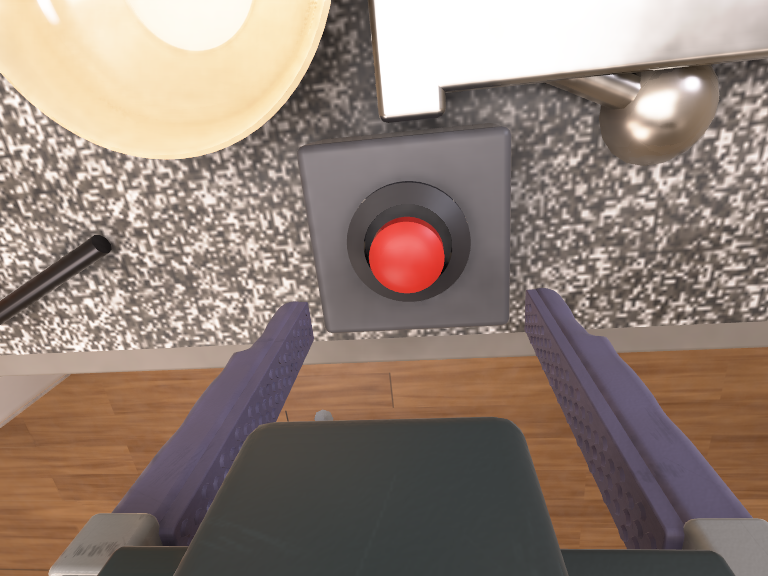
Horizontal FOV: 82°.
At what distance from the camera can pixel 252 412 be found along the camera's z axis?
11.1cm

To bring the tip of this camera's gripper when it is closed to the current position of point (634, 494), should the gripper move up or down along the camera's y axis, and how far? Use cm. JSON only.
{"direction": "down", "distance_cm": 2.7}

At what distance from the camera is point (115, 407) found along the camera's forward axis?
147.7cm

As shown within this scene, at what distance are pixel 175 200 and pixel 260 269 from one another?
58 millimetres

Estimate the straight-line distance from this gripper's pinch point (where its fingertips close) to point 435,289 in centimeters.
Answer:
3.2

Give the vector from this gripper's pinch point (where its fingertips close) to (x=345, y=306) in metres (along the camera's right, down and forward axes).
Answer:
(-0.030, -0.002, 0.042)

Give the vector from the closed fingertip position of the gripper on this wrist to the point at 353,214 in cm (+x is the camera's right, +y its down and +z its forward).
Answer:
(-2.5, -4.3, 2.5)

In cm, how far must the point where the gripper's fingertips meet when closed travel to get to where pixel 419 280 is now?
1.5

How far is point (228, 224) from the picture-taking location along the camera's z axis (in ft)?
0.800

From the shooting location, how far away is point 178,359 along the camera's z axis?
0.924ft

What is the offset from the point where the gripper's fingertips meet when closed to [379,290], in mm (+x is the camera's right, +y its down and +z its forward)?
(-14, -9, 32)

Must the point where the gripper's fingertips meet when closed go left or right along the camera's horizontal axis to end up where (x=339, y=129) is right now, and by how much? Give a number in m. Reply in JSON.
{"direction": "left", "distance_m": 0.034}

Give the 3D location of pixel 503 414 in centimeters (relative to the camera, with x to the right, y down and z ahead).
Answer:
(36.8, 39.0, 135.5)

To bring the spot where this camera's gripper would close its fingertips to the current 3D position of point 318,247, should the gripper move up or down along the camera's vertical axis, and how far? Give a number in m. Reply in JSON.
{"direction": "up", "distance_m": 0.029}

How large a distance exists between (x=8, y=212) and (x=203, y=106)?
14.6cm

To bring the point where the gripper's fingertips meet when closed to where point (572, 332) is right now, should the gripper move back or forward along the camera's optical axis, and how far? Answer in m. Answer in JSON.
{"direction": "back", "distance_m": 0.042}

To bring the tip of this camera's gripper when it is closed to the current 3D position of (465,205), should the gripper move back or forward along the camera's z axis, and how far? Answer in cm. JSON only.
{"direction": "forward", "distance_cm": 1.9}

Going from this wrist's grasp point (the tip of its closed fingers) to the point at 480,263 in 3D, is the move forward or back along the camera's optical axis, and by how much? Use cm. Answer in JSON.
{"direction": "forward", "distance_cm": 2.8}

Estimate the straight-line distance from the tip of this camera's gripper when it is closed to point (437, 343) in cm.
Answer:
9.8

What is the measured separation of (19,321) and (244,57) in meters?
0.226
